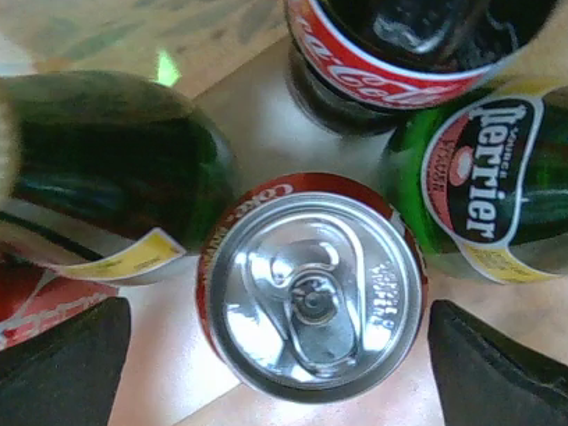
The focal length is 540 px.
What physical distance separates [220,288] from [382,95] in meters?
0.062

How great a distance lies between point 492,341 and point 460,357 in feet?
0.042

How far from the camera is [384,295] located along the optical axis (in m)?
0.134

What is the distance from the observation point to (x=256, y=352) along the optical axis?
136 mm

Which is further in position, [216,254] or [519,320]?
[519,320]

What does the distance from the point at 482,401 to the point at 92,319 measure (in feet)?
0.287

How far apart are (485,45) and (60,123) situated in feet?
0.278

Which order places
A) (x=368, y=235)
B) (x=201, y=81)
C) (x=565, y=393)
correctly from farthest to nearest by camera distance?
(x=201, y=81) > (x=368, y=235) > (x=565, y=393)

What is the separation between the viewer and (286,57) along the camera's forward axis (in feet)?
0.814

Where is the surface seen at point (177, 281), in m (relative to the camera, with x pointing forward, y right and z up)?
(0.247, -0.048, -0.032)

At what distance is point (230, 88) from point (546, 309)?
17.9 centimetres

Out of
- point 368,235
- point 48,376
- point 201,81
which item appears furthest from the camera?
point 201,81

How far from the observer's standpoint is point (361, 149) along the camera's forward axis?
246mm

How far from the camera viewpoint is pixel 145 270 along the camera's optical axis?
0.152 m

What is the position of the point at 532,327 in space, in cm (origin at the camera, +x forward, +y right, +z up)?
(24.8, 11.7, -5.4)

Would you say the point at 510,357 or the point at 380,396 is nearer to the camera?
the point at 510,357

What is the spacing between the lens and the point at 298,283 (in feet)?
0.442

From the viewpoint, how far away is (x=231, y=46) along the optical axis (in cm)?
23.1

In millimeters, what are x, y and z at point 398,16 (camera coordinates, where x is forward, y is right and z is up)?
(100, 21, 36)

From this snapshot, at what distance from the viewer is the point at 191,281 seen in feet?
0.811

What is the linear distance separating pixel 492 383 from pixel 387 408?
0.518ft

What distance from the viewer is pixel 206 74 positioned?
0.241m

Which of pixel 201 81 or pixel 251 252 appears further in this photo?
pixel 201 81
